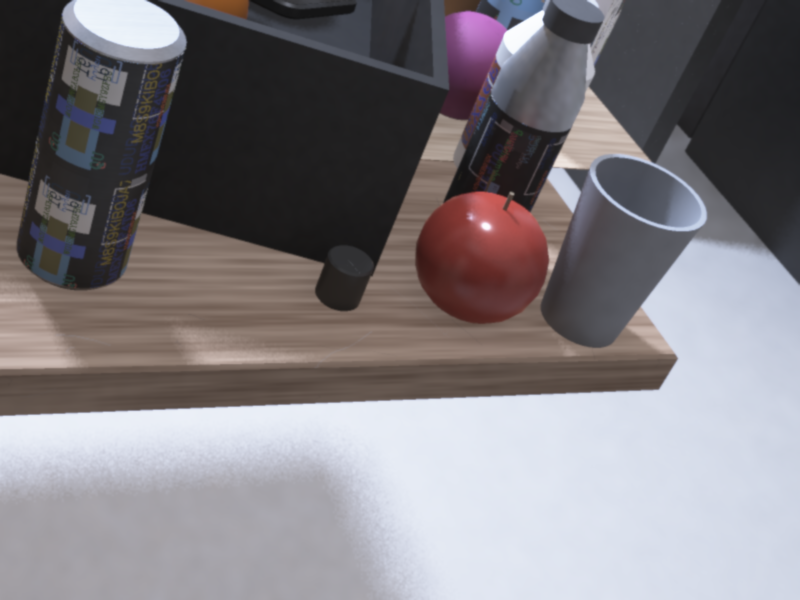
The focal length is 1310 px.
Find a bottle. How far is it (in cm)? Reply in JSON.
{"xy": [531, 107], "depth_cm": 69.6}
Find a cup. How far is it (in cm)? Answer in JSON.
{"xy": [618, 247], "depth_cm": 67.8}
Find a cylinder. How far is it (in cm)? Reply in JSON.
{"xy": [344, 278], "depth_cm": 66.2}
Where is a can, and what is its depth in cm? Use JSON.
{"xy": [98, 140], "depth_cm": 56.4}
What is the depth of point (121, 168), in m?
0.577
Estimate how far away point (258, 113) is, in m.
0.646
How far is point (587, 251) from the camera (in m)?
0.690
